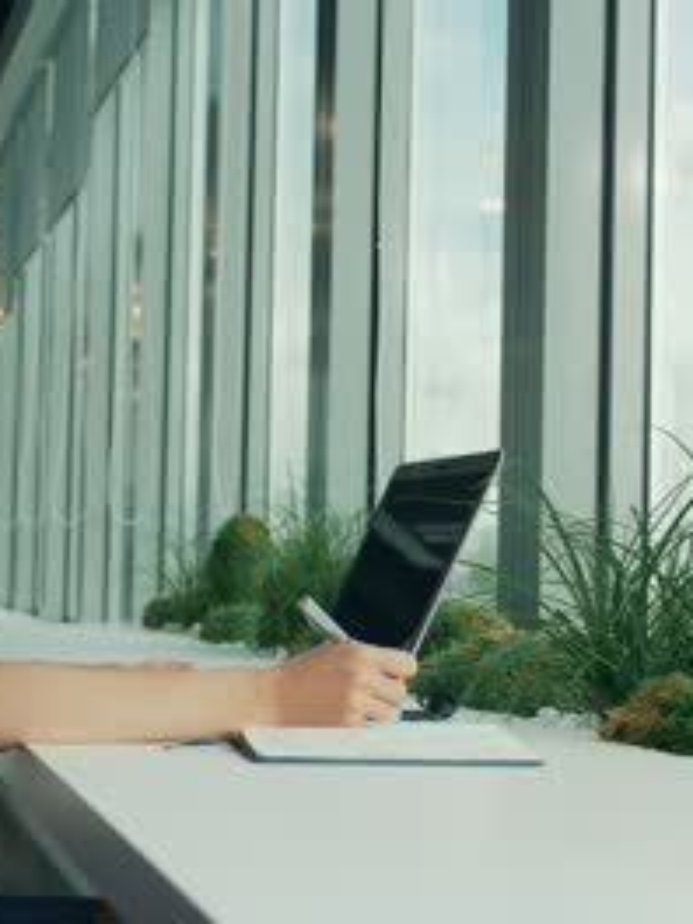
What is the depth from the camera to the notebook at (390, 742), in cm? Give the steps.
Edges: (237, 742), (526, 744)
Physical size parallel to the image plane ≈ 25.7 cm
Apparent size = √((526 - 237)² + (744 - 742)²) = 289 px
Focal length ≈ 2000 px
Distance = focal length × physical size / apparent size = 2000 × 25.7 / 289 = 177.9 cm
